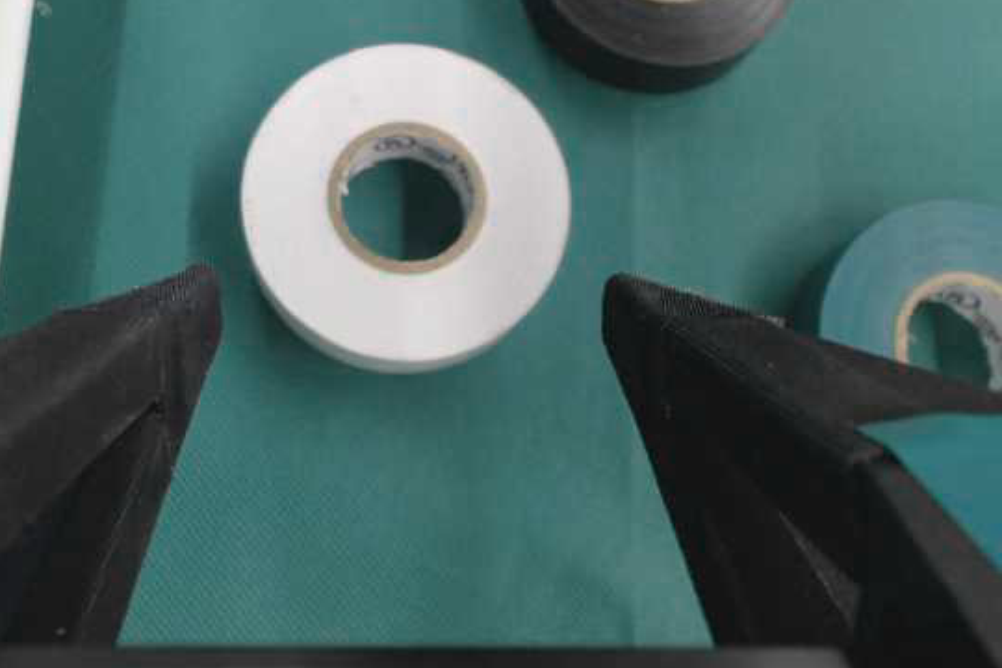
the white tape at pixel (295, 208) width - 7.5cm
